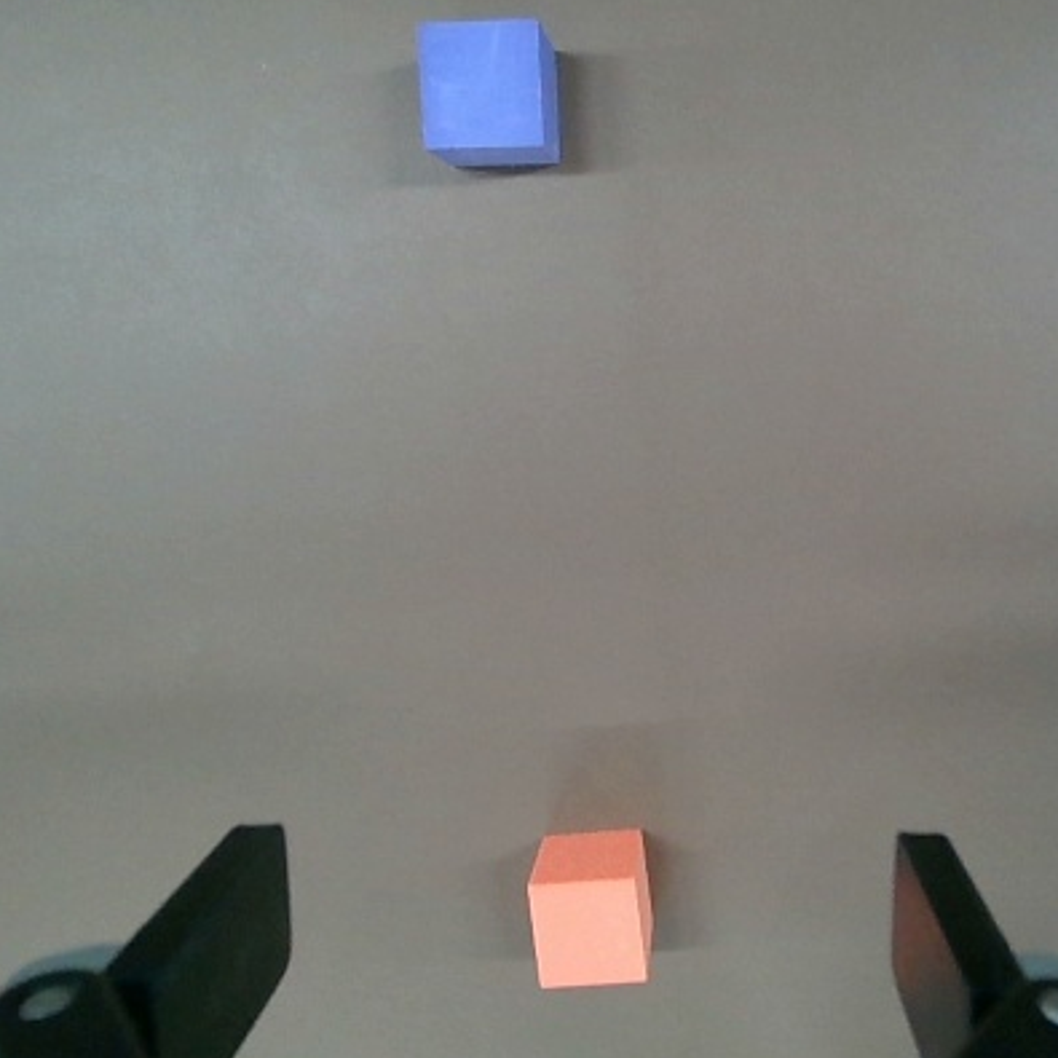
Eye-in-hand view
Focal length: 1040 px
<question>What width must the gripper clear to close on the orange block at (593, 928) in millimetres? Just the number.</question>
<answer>69</answer>
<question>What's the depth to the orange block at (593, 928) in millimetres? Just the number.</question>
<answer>575</answer>
